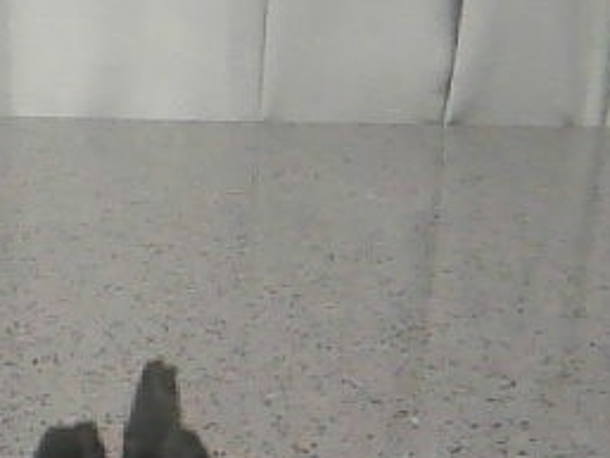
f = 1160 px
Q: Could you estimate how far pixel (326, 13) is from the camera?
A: approximately 73.7 cm
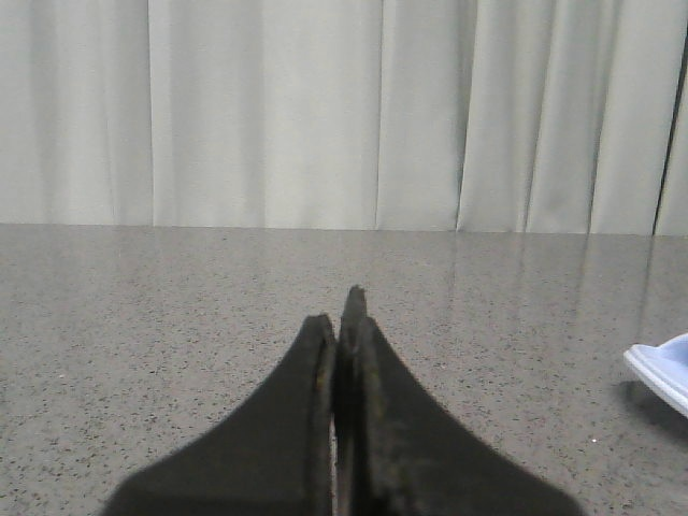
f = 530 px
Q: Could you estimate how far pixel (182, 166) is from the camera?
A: approximately 73.5 cm
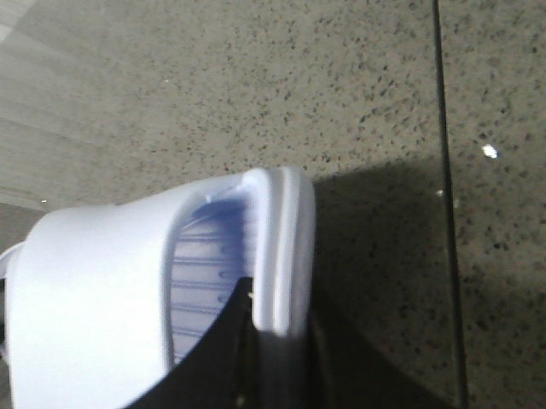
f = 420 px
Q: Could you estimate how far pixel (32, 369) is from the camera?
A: approximately 15.5 cm
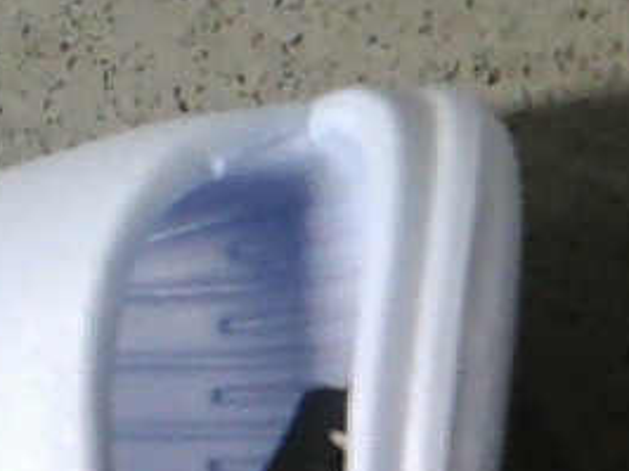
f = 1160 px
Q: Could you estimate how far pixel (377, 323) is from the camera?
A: approximately 9.7 cm
